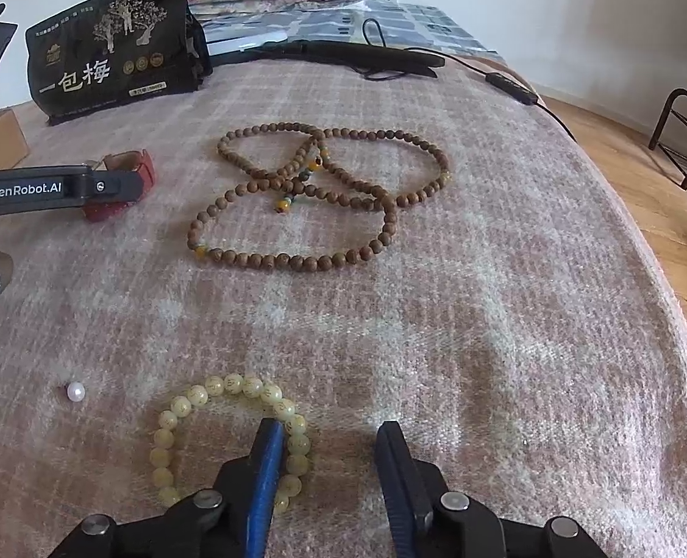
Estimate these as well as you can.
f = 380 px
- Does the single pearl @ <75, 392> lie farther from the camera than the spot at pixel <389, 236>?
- nope
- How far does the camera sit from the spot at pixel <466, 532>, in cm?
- 6.0 centimeters from the camera.
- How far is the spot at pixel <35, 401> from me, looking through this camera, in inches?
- Looks like 4.7 inches.
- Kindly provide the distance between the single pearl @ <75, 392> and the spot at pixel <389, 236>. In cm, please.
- My estimate is 15.7 centimeters.
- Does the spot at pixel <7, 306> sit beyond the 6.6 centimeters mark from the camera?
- yep
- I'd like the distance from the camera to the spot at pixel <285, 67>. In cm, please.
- Somewhere near 39.1 centimeters.
